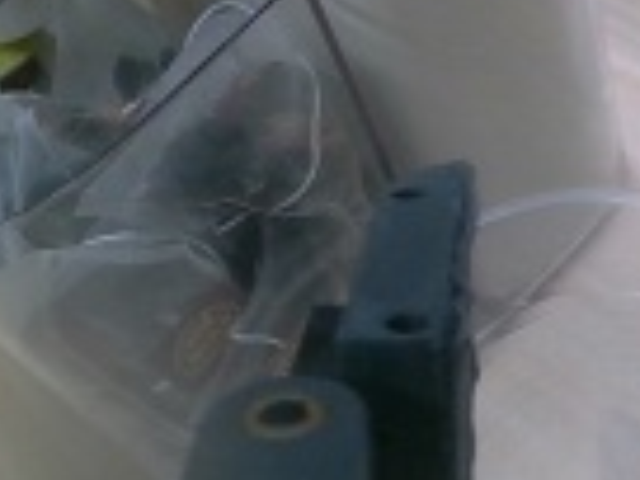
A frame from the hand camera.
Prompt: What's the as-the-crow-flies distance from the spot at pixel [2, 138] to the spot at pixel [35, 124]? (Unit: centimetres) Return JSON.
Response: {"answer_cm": 0.7}

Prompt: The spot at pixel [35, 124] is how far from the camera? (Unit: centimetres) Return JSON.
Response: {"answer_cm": 21.5}

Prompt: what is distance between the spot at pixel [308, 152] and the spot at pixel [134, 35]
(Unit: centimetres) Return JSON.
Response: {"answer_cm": 8.2}

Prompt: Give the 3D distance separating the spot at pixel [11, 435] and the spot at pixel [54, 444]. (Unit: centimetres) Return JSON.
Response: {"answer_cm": 1.5}

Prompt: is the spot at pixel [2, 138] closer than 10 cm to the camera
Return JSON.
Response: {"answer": false}

